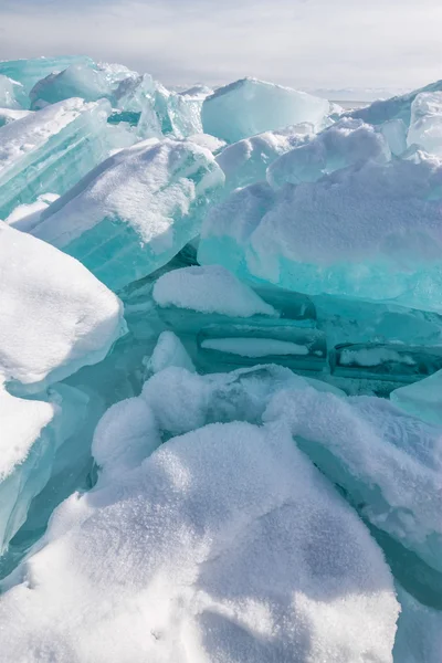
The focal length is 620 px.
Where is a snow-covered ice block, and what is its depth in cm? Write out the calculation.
Position in the image: (135, 210)
Edges: (64, 250), (214, 164)
Apparent size = √((214 - 64)² + (250 - 164)²) = 173 px
True size ≈ 85.0 cm
Depth = focal length × true size / apparent size = 620 × 85.0 / 173 = 304.6 cm
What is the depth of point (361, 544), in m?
1.886
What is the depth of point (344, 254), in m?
2.530
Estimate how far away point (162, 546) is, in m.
1.842
